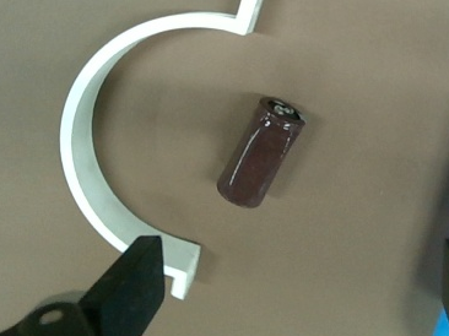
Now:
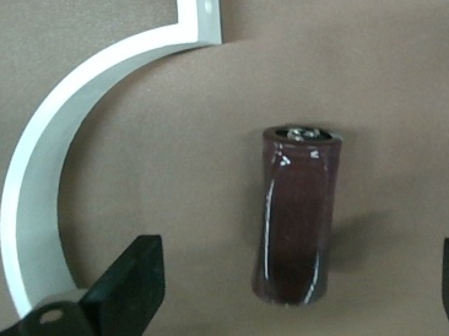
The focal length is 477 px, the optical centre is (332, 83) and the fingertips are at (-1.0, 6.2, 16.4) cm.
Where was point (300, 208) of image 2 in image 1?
[267, 153]
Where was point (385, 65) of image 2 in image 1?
[348, 85]
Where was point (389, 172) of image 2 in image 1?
[324, 148]
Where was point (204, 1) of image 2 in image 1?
[255, 9]
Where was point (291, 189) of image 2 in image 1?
[266, 141]
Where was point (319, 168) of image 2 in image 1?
[286, 135]
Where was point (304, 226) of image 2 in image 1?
[265, 164]
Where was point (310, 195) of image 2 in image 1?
[276, 148]
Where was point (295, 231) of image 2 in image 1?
[258, 165]
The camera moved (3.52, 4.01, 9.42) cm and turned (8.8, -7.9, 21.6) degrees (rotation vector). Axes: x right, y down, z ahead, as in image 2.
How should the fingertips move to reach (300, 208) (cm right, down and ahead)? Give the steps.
Match in image 1: (267, 153)
Lens distortion: small
With the camera's turn undone = (267, 153) rotated by (-8.8, 7.9, -21.6) degrees = (376, 235)
Parallax in x = 376 - 300 = 76 px
Pixels from centre = 376 - 332 = 44 px
Depth = (focal length × move right - pixels from centre × move ahead) / parallax = (477 × 3.52 - 44 × 9.42) / 76 = (1679.04 - 414.48) / 76 = 1264.56 / 76 = 16.6 cm
Right of the camera = (x - centre x) × depth / focal length = (300 - 332) × 16.6 / 477 = -1.1 cm
Down from the camera = (y - centre y) × depth / focal length = (208 - 83) × 16.6 / 477 = 4.4 cm
Offset = (right, down, depth) - fingertips = (-1.1, 4.4, 16.6) - (-1.0, 6.2, 16.4) = (-0.1, -1.8, 0.2) cm
If I closed now, would that point be between the fingertips? no
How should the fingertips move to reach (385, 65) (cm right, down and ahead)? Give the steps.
Match in image 1: (348, 85)
Lens distortion: small
With the camera's turn undone = (348, 85) rotated by (-8.8, 7.9, -21.6) degrees = (427, 139)
Parallax in y = 139 - 65 = 74 px
Pixels from centre = 139 - 83 = 56 px
Depth = (focal length × move down - pixels from centre × move ahead) / parallax = (477 × 4.01 - 56 × 9.42) / 74 = (1912.77 - 527.52) / 74 = 1385.25 / 74 = 18.7 cm
Right of the camera = (x - centre x) × depth / focal length = (385 - 332) × 18.7 / 477 = 2.1 cm
Down from the camera = (y - centre y) × depth / focal length = (65 - 83) × 18.7 / 477 = -0.7 cm
Offset = (right, down, depth) - fingertips = (2.1, -0.7, 18.7) - (-1.0, 6.2, 16.4) = (3.1, -6.9, 2.3) cm
If I closed now, would that point be between the fingertips? no
